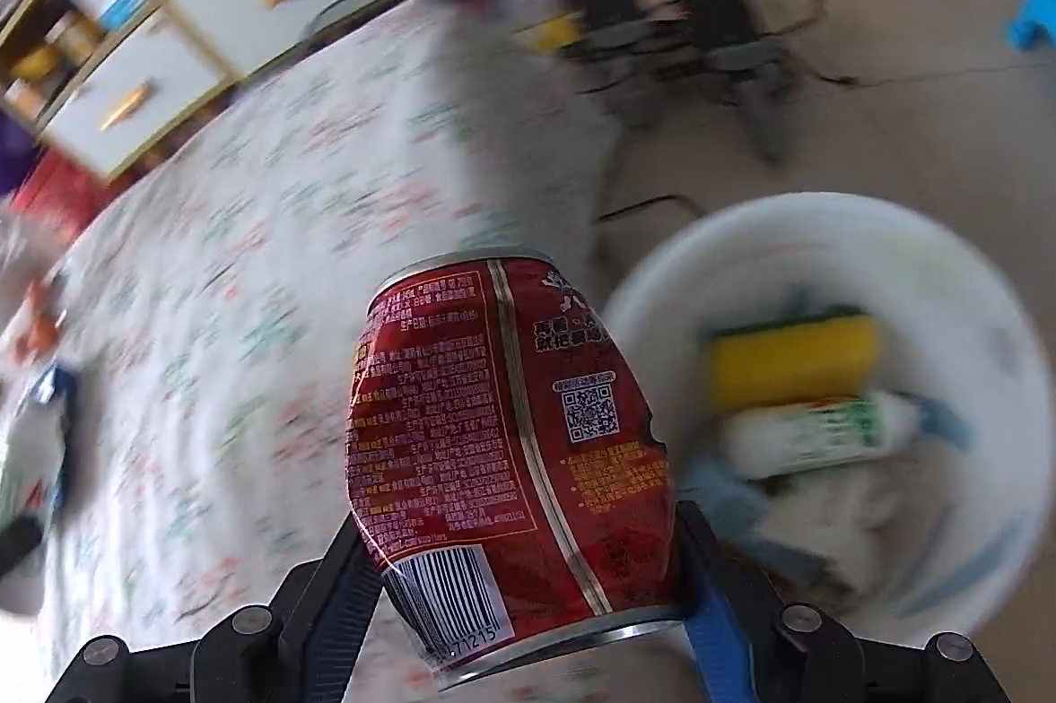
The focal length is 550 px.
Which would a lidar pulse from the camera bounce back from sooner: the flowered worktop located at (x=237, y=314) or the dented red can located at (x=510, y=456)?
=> The dented red can.
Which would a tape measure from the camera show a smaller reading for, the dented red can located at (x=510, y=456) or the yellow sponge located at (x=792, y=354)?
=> The dented red can.
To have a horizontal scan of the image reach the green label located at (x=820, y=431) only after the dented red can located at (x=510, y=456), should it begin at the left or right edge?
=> Left.
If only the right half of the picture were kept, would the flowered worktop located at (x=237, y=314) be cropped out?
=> Yes.
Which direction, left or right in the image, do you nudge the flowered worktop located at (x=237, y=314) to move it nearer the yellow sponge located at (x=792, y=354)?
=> Right.
